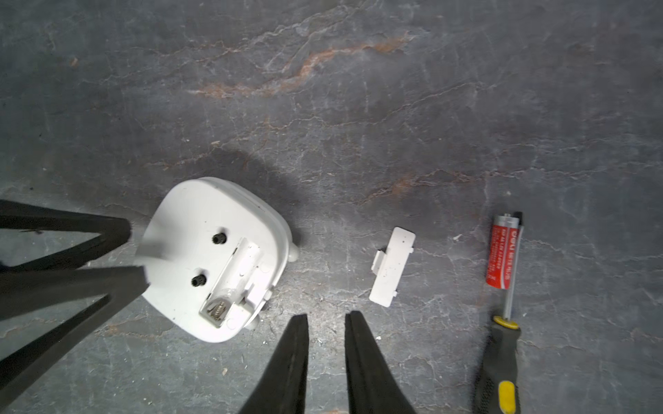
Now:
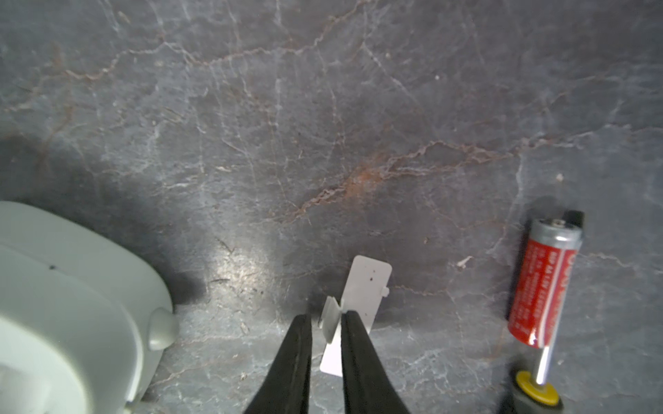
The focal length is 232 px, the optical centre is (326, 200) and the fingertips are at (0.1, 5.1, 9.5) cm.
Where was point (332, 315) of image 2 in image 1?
[379, 262]
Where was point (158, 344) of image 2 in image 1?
[291, 257]
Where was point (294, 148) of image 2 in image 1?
[367, 167]
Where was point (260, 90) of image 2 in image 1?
[354, 139]
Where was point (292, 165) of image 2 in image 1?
[365, 175]
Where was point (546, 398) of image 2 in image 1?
[510, 324]
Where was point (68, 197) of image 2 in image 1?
[252, 182]
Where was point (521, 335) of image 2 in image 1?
[492, 281]
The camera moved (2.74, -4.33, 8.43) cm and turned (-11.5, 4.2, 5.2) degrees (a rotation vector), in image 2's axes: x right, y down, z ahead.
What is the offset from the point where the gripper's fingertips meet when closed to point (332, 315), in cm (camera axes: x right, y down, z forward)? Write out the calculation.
Same point in image 1: (379, 262)
Lens distortion: small
Without the rotation = (379, 262) rotated by (11.5, -4.2, -5.2) degrees = (363, 210)
Shift in y = 210 - 315 = -105 px
Pixels from centre = 210 - 200 = 10 px
Depth = (focal length * move down - pixels from centre * move ahead) / shift = (232 * (-4.33) - 10 * 8.43) / (-105) = (-1004.56 - 84.3) / (-105) = -1088.86 / (-105) = 10.4 cm
Right of the camera ≈ 0.3 cm
Down from the camera ≈ 4.8 cm
From the fingertips = (right, down, depth) - fingertips = (0.3, 4.8, 10.4) - (0.1, 5.1, 9.5) = (0.2, -0.3, 0.9) cm
Would the fingertips close on that exact spot? maybe
